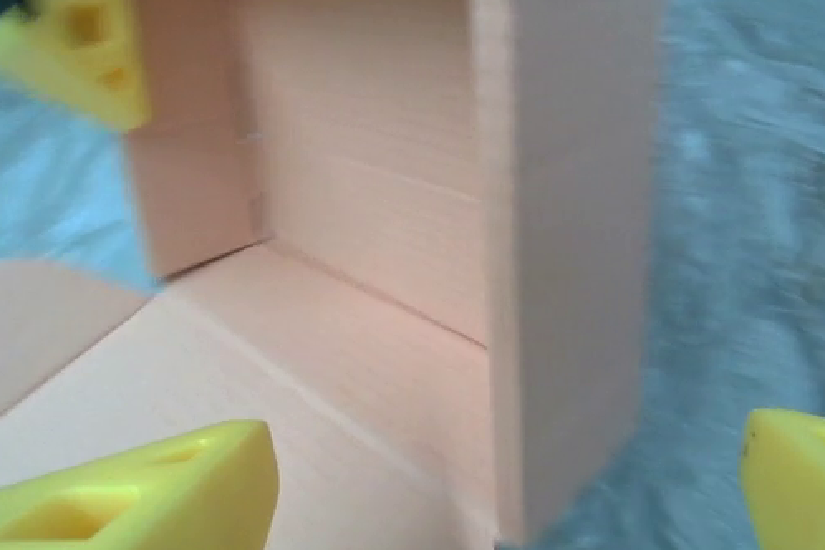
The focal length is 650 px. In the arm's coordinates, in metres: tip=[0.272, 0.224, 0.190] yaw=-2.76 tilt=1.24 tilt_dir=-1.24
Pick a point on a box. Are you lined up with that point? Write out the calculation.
Box: pixel (565, 184)
Where the gripper would land if lowered vertically: (487, 516)
Error right in the image ≈ 0.006 m
Error up in the image ≈ 0.028 m
Image right, in the arm's axes = (cos(yaw), sin(yaw)) = (cos(-2.76), sin(-2.76)) = (-0.928, -0.372)
Image up, in the arm's axes = (-sin(yaw), cos(yaw)) = (0.372, -0.928)
Move = error right × image right + error up × image up = 0.006 × (-0.928, -0.372) + 0.028 × (0.372, -0.928) = (0.005, -0.028) m
Target = tip + move = (0.272, 0.224) + (0.005, -0.028) = (0.277, 0.196) m
Distance to move = √(0.005² + (-0.028)²) = 0.028 m
Lined up (within 0.02 m)? 0.028 ≥ 0.02, so no
